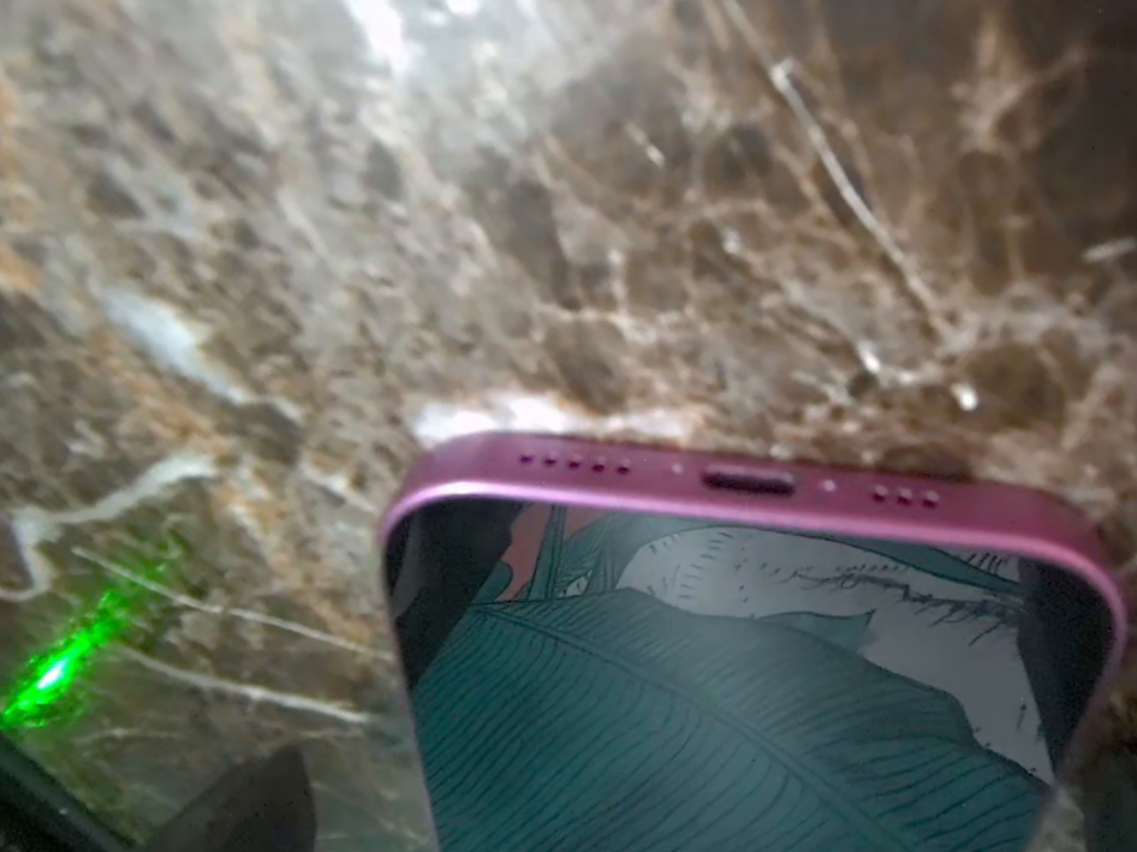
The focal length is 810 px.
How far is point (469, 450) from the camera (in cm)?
7.8
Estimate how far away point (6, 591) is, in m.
0.100
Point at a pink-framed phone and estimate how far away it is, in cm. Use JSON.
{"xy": [477, 466], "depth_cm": 7.7}
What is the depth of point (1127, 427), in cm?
7.0
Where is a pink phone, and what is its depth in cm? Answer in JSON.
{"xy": [757, 677], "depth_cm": 9.0}
